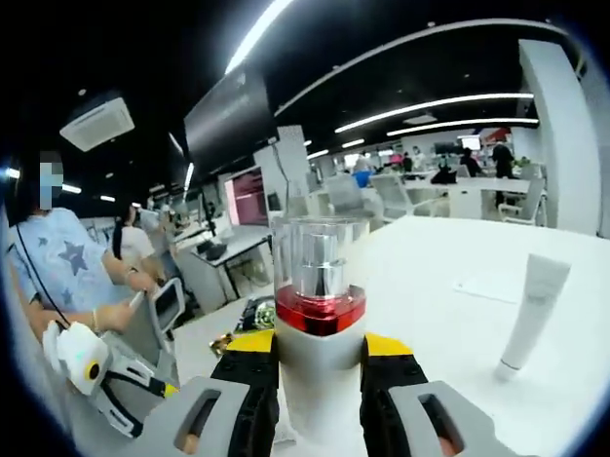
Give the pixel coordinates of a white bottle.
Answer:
(320, 371)

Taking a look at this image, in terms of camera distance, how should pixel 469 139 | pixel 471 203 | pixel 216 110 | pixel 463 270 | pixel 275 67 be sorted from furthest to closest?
pixel 469 139
pixel 275 67
pixel 471 203
pixel 216 110
pixel 463 270

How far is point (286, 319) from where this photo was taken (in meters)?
0.085

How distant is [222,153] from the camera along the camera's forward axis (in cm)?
71.3

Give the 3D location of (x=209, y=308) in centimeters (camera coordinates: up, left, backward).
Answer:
(-76.6, 95.3, -175.7)

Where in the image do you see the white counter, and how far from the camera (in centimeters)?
[451,336], 24.9 centimeters

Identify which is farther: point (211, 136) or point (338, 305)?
point (211, 136)

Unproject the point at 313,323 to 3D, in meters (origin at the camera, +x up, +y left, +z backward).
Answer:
(-0.039, -0.003, -0.078)

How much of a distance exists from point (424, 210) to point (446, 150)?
11.959 feet

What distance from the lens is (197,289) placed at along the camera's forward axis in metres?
1.696

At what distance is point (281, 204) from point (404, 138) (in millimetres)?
3671

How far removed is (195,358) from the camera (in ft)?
1.099

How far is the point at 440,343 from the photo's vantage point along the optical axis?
0.246 meters

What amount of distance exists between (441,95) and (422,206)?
3.436 metres

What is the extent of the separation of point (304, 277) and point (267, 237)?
2.071 feet

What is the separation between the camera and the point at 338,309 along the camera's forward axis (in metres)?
0.079

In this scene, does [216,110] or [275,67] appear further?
[275,67]

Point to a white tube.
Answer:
[532, 309]

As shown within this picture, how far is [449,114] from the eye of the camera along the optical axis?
359.3cm

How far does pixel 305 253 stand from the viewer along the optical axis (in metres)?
0.082
